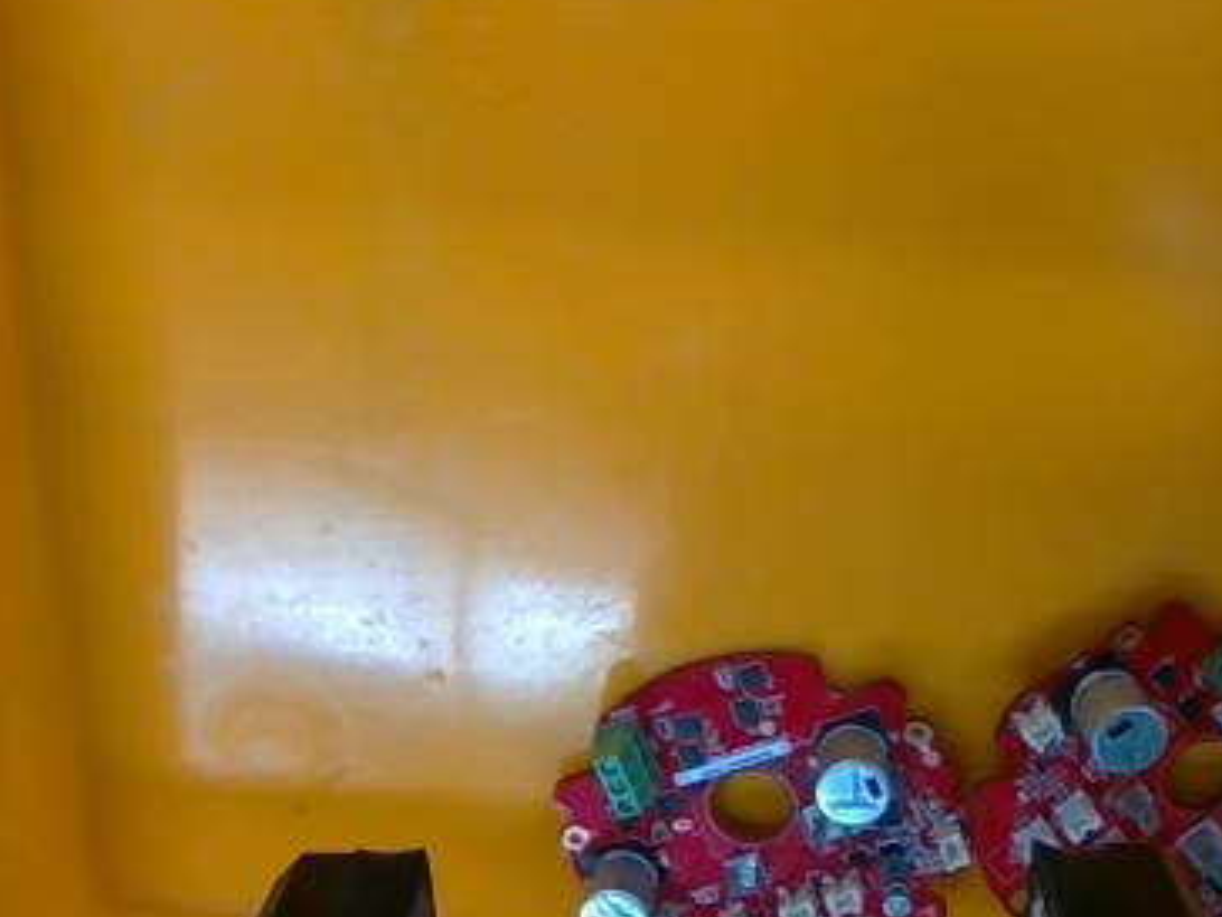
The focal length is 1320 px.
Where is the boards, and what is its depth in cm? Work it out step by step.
Location: (767, 858)
Edge pixels: (574, 871), (957, 787)
Size in the image = √((957 - 574)² + (871 - 787)²) = 392 px
Real size ≈ 9.1 cm
Depth = focal length × real size / size in the image = 1320 × 9.1 / 392 = 30.6 cm
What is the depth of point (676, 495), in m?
0.280
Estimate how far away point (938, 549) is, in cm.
28.3
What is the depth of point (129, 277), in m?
0.266
